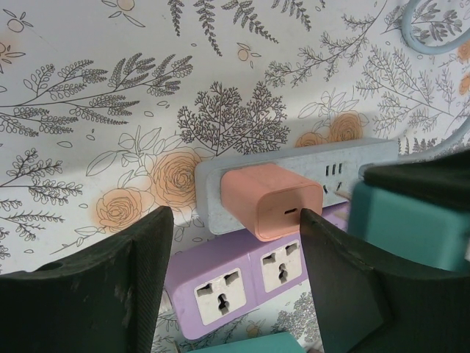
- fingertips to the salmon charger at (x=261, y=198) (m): 0.02
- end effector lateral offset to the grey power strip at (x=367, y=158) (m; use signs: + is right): +0.10
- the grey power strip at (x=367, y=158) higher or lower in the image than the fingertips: higher
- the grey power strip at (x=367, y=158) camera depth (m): 0.22
